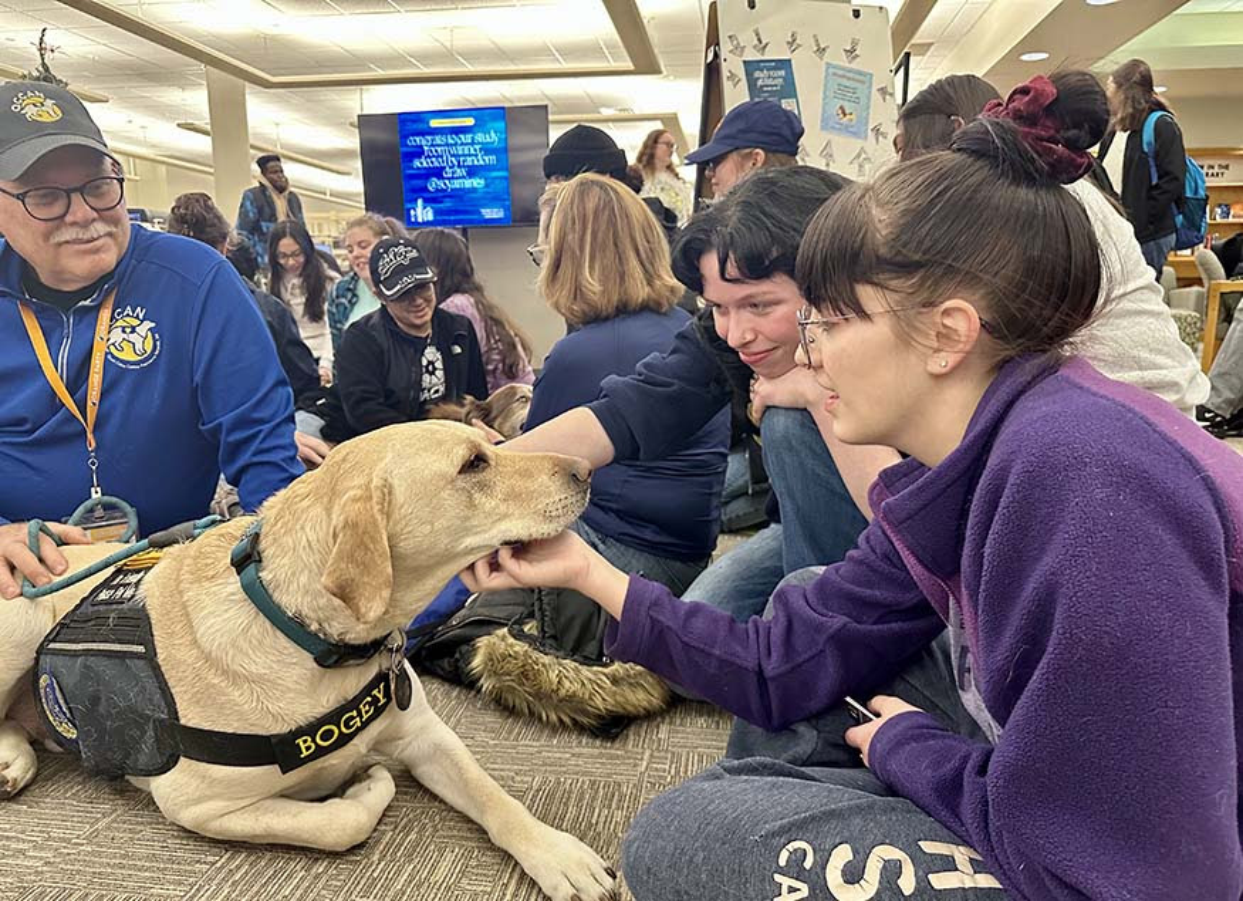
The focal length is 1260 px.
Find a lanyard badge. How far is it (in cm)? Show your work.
Position in the image: (91, 388)
Edges: (26, 303), (105, 539)
Apparent size = √((105 - 26)² + (539 - 303)²) = 249 px
Real size ≈ 36.7 cm
Depth = focal length × real size / apparent size = 1260 × 36.7 / 249 = 185.7 cm
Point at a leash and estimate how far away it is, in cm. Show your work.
Position in the image: (112, 557)
Edges: (23, 577), (222, 520)
Apparent size = √((222 - 23)² + (577 - 520)²) = 207 px
Real size ≈ 27.0 cm
Depth = focal length × real size / apparent size = 1260 × 27.0 / 207 = 164.3 cm
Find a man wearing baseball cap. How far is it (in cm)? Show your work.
Position in the image: (401, 350)
Edges: (371, 431), (431, 267)
Apparent size = √((431 - 371)² + (431 - 267)²) = 175 px
Real size ≈ 42.9 cm
Depth = focal length × real size / apparent size = 1260 × 42.9 / 175 = 308.9 cm
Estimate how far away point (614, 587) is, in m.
1.39
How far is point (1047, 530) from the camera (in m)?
0.97
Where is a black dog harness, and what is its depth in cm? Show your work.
Position in the image: (142, 708)
Edges: (34, 677), (409, 699)
Apparent size = √((409 - 34)² + (699 - 677)²) = 376 px
Real size ≈ 45.0 cm
Depth = focal length × real size / apparent size = 1260 × 45.0 / 376 = 150.8 cm
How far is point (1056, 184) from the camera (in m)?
1.10
